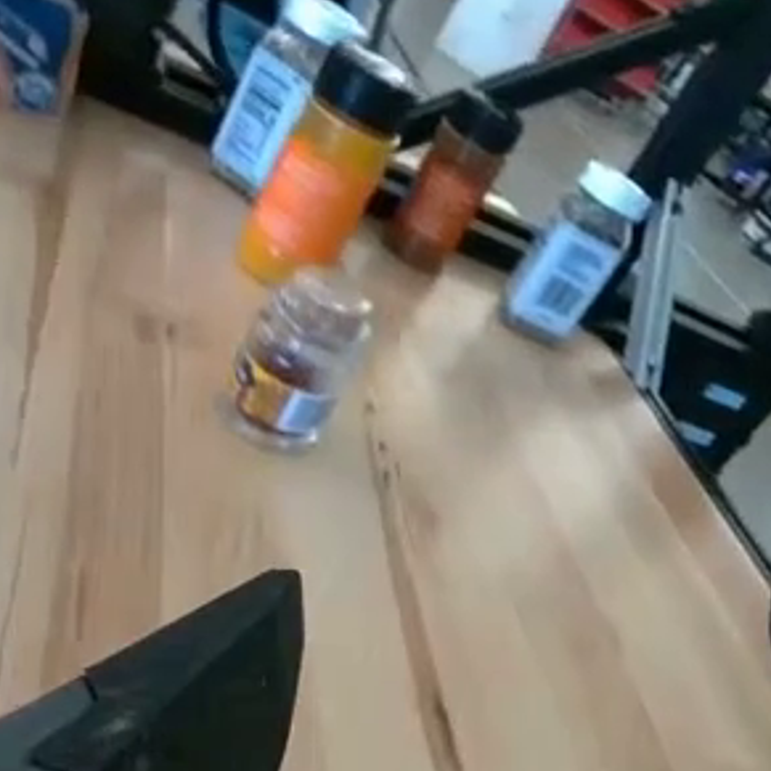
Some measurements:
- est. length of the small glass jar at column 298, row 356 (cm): 6.3
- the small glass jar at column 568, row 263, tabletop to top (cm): 10.5
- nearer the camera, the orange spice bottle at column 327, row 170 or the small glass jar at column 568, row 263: orange spice bottle
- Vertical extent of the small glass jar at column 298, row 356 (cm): 5.9
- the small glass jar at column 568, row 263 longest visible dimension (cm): 10.9
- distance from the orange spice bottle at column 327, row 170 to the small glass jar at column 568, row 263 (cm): 17.7
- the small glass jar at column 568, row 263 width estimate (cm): 4.8
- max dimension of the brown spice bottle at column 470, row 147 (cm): 10.5
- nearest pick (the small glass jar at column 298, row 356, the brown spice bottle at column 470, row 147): small glass jar
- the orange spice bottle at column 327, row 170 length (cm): 11.4
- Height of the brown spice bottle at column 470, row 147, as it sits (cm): 10.4
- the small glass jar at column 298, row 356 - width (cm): 3.8
